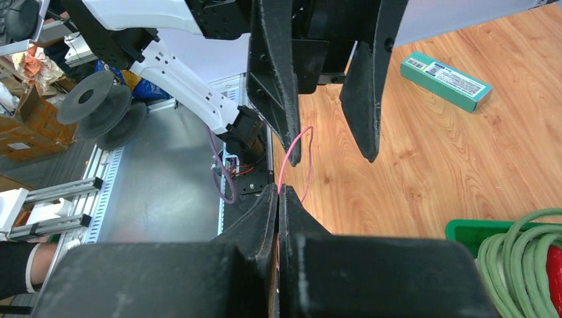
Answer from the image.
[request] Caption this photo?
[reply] Black gripper fingers hold a thin pink wire above a wood-grain surface, with another robot arm nearby.
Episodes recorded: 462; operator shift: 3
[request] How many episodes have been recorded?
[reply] 462 episodes
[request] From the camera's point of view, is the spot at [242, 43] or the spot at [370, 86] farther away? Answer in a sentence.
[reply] Of the two, the spot at [370, 86] and the spot at [242, 43], the farther is the spot at [242, 43].
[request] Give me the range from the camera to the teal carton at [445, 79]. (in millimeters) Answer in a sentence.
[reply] Seen from the camera, the teal carton at [445, 79] lies at a depth of 593 mm.
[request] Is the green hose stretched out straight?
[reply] No, it's coiled.
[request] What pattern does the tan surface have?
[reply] Woodgrain
